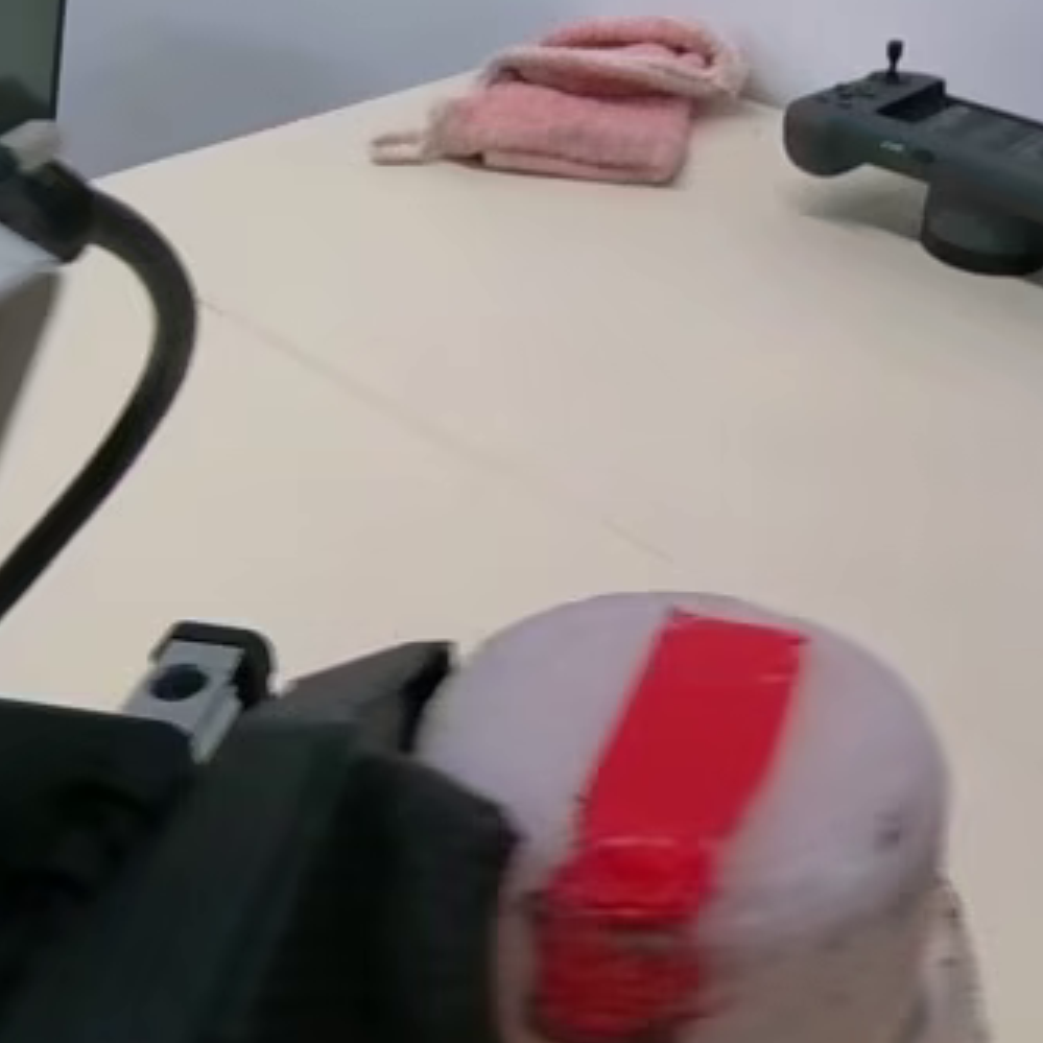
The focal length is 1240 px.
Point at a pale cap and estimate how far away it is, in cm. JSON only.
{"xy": [690, 850], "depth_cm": 8.3}
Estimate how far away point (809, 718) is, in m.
0.093
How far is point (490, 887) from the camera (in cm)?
8.2
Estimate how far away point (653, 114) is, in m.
0.671
